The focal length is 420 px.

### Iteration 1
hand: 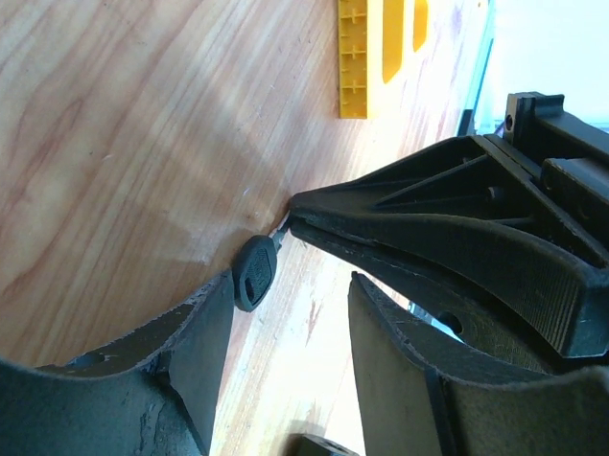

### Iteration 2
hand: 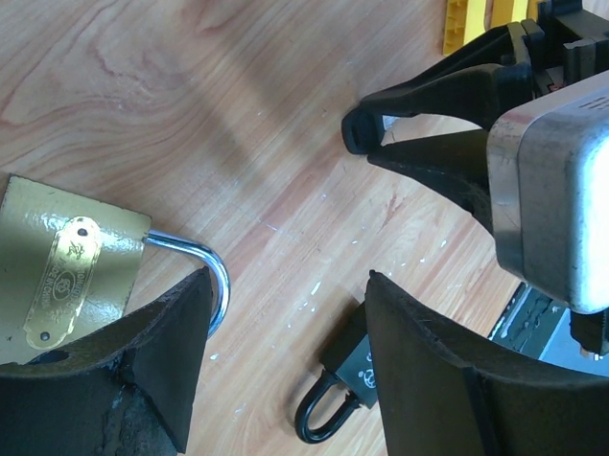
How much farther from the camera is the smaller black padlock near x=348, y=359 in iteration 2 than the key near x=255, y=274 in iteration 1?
82 mm

